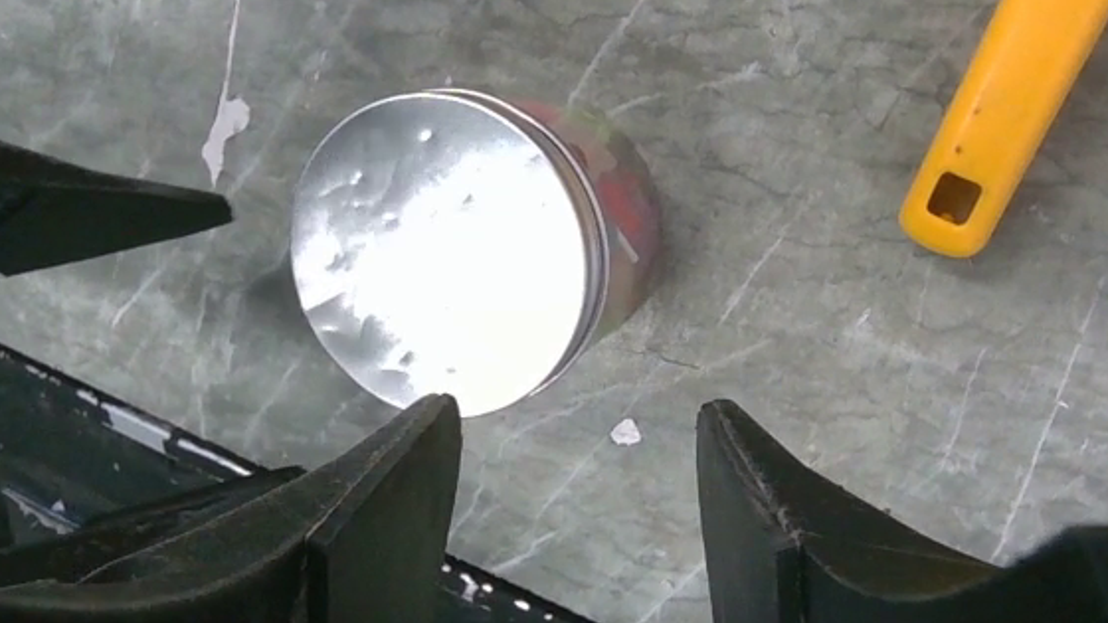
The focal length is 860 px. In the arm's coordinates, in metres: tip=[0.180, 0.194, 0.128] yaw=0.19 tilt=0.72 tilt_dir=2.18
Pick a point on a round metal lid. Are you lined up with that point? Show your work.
Round metal lid: pixel (440, 222)
Spot straight below the gripper: (728, 287)
Error right in the image: about -0.056 m
Error up in the image: about 0.025 m
Image right, in the arm's axes = (cos(yaw), sin(yaw)) = (cos(0.19), sin(0.19)) = (0.982, 0.189)
Image up, in the arm's axes = (-sin(yaw), cos(yaw)) = (-0.189, 0.982)
Move = error right * image right + error up * image up = -0.056 * (0.982, 0.189) + 0.025 * (-0.189, 0.982) = (-0.060, 0.014) m
New position = tip + move = (0.180, 0.194) + (-0.060, 0.014) = (0.120, 0.208) m
Distance to move = sqrt((-0.060)^2 + 0.014^2) = 0.062 m
Lined up (within 0.02 m)? 0.062 >= 0.02, so no
